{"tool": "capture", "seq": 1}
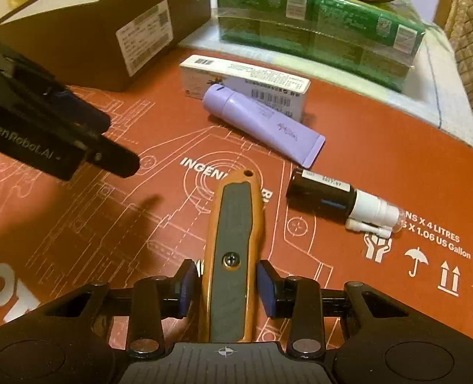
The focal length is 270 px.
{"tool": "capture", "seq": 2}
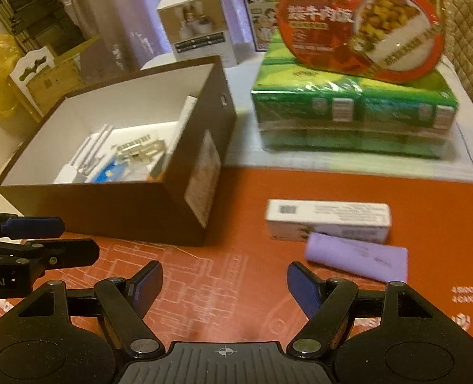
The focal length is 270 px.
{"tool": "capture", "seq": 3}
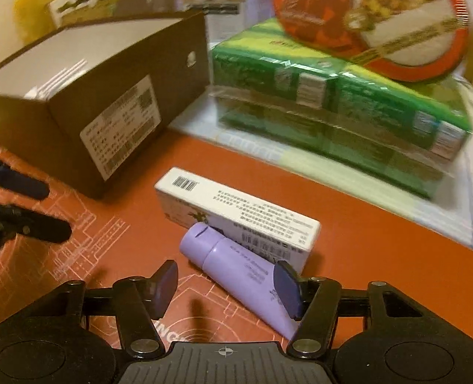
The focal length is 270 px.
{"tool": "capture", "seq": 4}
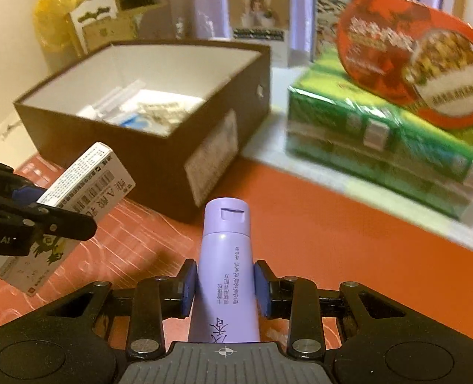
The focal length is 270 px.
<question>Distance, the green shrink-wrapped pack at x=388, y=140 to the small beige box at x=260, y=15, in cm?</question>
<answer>40 cm</answer>
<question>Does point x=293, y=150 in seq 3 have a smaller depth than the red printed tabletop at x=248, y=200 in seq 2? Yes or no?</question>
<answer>Yes</answer>
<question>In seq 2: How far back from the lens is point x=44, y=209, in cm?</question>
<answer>33 cm</answer>
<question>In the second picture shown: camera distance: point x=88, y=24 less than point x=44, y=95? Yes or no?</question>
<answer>No</answer>
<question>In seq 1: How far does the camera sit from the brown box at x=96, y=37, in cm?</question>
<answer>23 cm</answer>
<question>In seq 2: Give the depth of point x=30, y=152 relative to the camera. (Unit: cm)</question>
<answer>39 cm</answer>
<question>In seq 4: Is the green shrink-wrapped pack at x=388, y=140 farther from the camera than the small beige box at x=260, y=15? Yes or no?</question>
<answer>No</answer>
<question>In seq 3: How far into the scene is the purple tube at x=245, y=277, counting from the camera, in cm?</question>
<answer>17 cm</answer>
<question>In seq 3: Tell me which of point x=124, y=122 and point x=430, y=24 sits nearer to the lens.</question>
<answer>Point x=430, y=24</answer>
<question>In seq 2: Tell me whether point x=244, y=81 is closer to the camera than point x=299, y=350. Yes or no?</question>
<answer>No</answer>
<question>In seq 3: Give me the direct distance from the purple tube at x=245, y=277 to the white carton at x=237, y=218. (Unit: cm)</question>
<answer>4 cm</answer>
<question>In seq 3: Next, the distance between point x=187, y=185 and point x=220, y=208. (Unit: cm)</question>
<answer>3 cm</answer>
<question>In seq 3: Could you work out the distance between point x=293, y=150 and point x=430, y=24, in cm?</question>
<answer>19 cm</answer>
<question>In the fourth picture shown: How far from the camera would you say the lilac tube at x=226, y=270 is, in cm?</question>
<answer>13 cm</answer>
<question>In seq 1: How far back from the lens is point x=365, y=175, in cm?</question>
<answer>22 cm</answer>
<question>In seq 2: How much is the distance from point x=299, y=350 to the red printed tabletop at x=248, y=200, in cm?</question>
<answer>29 cm</answer>
